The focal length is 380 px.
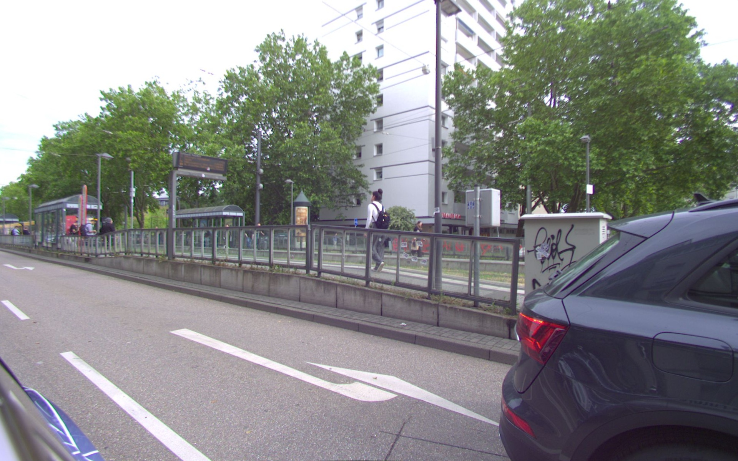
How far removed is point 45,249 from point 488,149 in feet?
107

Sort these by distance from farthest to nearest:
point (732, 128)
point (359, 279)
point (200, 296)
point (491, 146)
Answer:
point (491, 146)
point (732, 128)
point (200, 296)
point (359, 279)

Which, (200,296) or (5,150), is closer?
(200,296)

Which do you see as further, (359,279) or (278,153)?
(278,153)

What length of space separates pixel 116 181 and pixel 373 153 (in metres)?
34.0

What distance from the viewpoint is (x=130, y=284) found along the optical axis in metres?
11.1

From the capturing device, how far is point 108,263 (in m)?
14.7

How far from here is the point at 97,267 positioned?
15.6 m

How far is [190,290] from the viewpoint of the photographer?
908 cm

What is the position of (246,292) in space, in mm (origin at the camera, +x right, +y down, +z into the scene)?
(-2549, 1343, 8336)

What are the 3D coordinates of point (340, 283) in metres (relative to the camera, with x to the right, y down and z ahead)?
(-0.39, 0.91, 6.57)

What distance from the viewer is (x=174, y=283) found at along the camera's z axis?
1029 centimetres

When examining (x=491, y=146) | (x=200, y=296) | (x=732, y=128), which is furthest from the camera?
(x=491, y=146)

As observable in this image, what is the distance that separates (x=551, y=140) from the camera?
2407cm

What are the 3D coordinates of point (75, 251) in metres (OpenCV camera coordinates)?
(-13.87, 1.06, 18.47)

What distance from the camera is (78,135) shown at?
169 feet

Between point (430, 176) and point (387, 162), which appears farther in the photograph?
point (387, 162)

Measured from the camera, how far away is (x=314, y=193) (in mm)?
37610

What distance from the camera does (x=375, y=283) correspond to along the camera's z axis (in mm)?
6342

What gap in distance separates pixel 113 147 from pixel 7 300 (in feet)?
127

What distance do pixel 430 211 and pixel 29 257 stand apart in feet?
105

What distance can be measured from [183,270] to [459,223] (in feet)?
110

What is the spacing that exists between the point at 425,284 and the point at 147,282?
27.9ft
